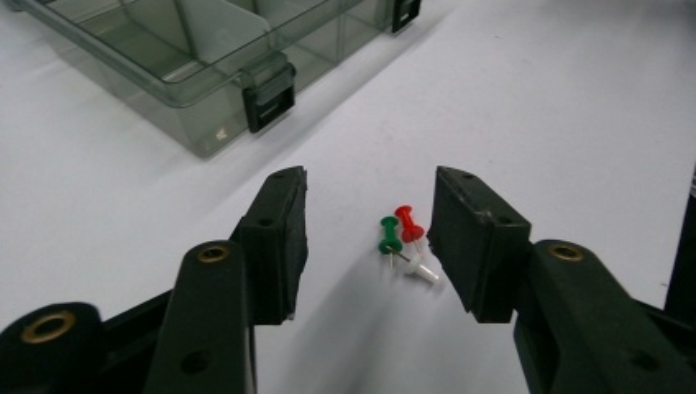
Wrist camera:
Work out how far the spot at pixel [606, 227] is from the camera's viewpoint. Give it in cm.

The spot at pixel [606, 227] is at a depth of 14.9 cm.

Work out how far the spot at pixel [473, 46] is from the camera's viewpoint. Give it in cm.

The spot at pixel [473, 46] is at a depth of 22.4 cm.

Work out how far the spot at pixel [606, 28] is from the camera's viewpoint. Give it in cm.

The spot at pixel [606, 28] is at a depth of 24.7 cm.

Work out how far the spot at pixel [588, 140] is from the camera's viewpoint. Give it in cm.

The spot at pixel [588, 140] is at a depth of 17.9 cm.

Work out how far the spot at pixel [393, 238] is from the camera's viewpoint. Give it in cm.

The spot at pixel [393, 238] is at a depth of 13.4 cm.

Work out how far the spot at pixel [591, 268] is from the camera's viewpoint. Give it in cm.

The spot at pixel [591, 268] is at a depth of 6.6 cm.

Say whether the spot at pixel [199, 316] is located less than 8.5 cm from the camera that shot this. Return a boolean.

true

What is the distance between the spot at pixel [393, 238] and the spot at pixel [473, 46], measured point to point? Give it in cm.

The vector from the spot at pixel [393, 238] to the spot at pixel [473, 46] has a length of 15.6 cm.

